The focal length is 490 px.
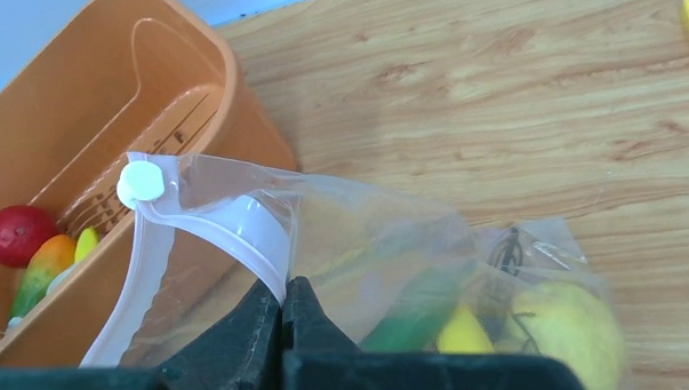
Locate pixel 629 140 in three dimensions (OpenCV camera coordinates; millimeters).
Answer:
(225, -43, 411)

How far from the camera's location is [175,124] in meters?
0.58

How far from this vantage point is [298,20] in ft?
2.02

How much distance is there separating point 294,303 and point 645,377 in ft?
1.05

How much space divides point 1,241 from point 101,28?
250mm

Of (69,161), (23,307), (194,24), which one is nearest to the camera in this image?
(194,24)

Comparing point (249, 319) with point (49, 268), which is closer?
point (249, 319)

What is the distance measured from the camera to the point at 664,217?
1.231 feet

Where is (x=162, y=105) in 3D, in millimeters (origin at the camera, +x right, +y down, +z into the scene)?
(-222, -108, 586)

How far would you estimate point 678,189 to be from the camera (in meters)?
0.38

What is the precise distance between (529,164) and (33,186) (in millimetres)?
528

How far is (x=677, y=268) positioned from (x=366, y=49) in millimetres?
356

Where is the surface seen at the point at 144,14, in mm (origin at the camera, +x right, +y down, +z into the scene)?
(-205, -185, 496)

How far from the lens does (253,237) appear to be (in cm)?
13.6

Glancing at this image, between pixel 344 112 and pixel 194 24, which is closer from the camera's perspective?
pixel 194 24

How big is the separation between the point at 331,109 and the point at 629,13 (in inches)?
11.14

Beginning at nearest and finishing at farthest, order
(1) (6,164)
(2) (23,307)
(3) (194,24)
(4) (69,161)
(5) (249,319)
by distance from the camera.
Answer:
(5) (249,319)
(3) (194,24)
(2) (23,307)
(1) (6,164)
(4) (69,161)

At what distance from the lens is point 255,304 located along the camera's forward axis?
4.40 inches

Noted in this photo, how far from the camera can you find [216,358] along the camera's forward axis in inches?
3.14

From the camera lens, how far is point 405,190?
1.506 feet

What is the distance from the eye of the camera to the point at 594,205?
1.300ft

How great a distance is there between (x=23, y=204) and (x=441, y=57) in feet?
1.62
